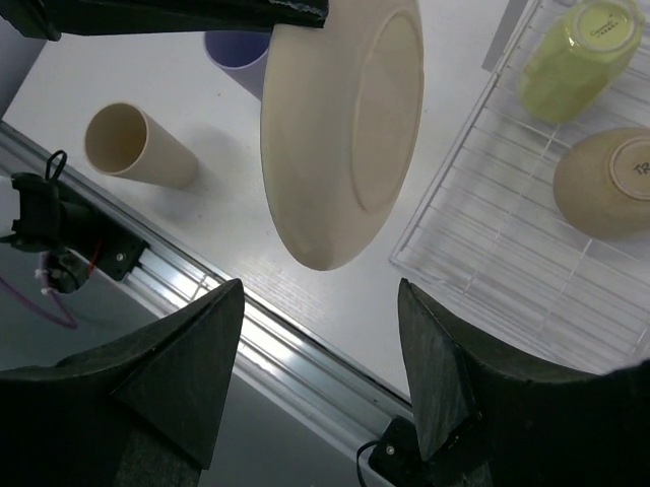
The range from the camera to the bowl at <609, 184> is 14 inches.
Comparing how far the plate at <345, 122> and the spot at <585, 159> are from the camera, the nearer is the plate at <345, 122>.
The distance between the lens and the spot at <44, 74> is 25 inches.
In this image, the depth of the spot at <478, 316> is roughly 19 inches.
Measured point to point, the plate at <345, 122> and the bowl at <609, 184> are 13 inches apart.
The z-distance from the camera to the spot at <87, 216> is 22 inches.
